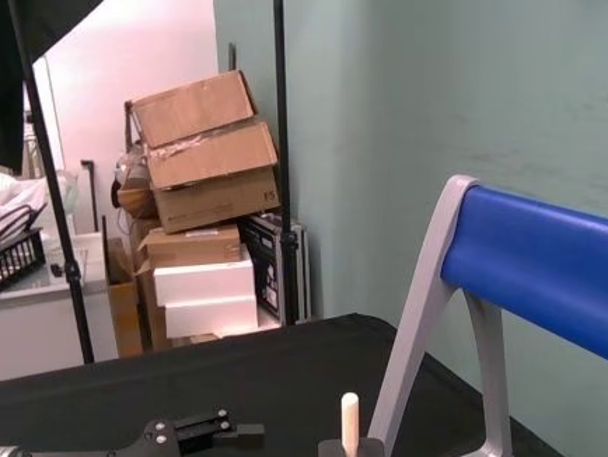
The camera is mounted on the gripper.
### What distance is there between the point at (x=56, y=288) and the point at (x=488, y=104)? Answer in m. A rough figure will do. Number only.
0.92

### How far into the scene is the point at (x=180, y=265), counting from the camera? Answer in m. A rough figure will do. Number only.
1.74

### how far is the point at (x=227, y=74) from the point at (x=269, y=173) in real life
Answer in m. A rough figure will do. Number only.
0.33

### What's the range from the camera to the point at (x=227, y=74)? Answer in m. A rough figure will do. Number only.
1.74

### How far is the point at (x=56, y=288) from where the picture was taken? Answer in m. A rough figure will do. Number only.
1.15

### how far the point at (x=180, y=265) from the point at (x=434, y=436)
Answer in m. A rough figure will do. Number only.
1.31

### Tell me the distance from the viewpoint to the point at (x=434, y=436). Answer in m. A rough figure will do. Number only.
0.54

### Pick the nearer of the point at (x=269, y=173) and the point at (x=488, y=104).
point at (x=488, y=104)

